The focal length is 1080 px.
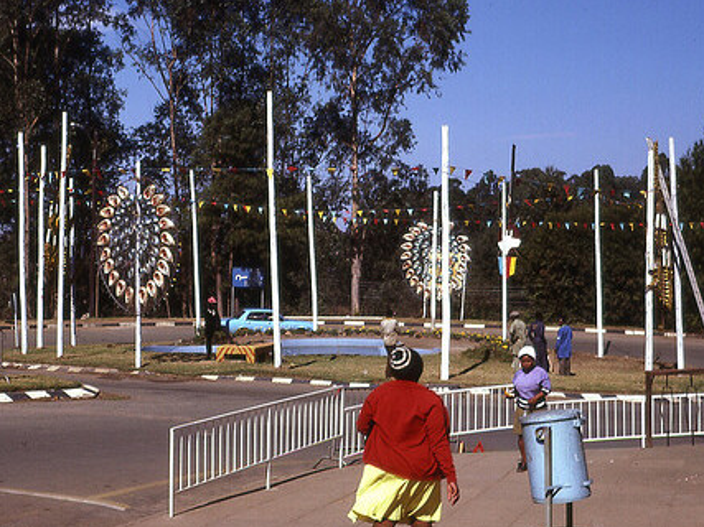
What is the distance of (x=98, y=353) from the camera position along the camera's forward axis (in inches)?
1351

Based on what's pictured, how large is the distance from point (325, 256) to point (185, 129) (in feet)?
56.1

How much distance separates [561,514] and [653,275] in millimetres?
17252

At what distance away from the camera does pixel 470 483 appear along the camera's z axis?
12.0m

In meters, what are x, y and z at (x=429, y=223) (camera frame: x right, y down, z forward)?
(5.09, -2.66, 71.44)

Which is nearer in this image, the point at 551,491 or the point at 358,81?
the point at 551,491

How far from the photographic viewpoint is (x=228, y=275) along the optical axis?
6579cm

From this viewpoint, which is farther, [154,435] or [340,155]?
[340,155]

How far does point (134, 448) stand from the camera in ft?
49.4

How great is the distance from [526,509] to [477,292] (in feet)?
182

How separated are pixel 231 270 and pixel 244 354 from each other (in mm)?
31601

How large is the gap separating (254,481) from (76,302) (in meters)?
56.9

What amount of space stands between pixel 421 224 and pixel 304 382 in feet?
119

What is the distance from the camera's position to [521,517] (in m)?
10.0

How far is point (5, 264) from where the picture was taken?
66.7 m

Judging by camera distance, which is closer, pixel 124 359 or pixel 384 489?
pixel 384 489

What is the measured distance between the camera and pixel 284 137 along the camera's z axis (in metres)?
63.9

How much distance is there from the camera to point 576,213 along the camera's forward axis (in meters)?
59.9

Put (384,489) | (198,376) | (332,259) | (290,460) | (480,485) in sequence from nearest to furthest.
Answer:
(384,489) < (480,485) < (290,460) < (198,376) < (332,259)

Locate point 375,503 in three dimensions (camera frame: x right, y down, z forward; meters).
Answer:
(0.16, 1.63, 7.33)

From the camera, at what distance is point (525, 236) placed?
8061cm

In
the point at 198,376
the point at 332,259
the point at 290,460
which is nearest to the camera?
the point at 290,460

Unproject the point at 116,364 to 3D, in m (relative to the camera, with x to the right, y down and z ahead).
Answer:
(-6.70, 2.88, 30.32)
